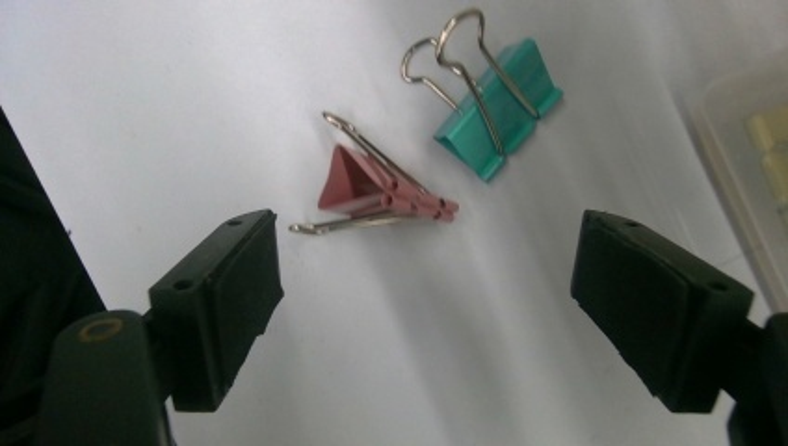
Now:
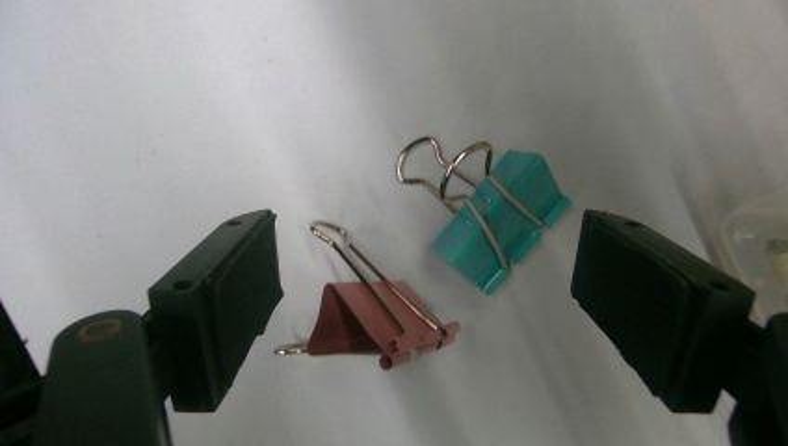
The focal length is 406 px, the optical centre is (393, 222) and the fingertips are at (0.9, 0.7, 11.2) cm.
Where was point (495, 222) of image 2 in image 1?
[492, 109]
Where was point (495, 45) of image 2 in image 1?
out of view
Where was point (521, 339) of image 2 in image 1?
[517, 227]
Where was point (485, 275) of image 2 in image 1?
[483, 165]
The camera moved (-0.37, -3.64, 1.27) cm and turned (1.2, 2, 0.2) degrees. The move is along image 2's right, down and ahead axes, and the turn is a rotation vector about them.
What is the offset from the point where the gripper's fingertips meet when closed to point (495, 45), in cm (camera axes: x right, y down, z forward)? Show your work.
Same point in image 1: out of view, so can't triangulate
Depth ~ 13.8 cm
Right of the camera = (x - centre x) * depth / focal length = (495 - 393) * 13.8 / 406 = 3.5 cm
Down from the camera = (y - centre y) * depth / focal length = (45 - 222) * 13.8 / 406 = -6.0 cm
Offset = (right, down, depth) - fingertips = (3.5, -6.0, 13.8) - (0.9, 0.7, 11.2) = (2.6, -6.7, 2.6) cm
If I closed now, would that point be between the fingertips? no
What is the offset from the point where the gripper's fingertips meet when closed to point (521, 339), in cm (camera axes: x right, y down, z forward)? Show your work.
Same point in image 1: (517, 227)
Lens distortion: small
Without the rotation = (517, 227) rotated by (-1.2, -2, -0.2) degrees = (502, 235)
Parallax in y = 235 - 339 = -104 px
Pixels from centre = 235 - 222 = 13 px
Depth = (focal length * move down - pixels from centre * move ahead) / parallax = (406 * (-3.64) - 13 * 1.27) / (-104) = (-1477.84 - 16.51) / (-104) = -1494.35 / (-104) = 14.4 cm
Right of the camera = (x - centre x) * depth / focal length = (521 - 393) * 14.4 / 406 = 4.5 cm
Down from the camera = (y - centre y) * depth / focal length = (339 - 222) * 14.4 / 406 = 4.1 cm
Offset = (right, down, depth) - fingertips = (4.5, 4.1, 14.4) - (0.9, 0.7, 11.2) = (3.6, 3.4, 3.2) cm
If I closed now, would that point be between the fingertips? no
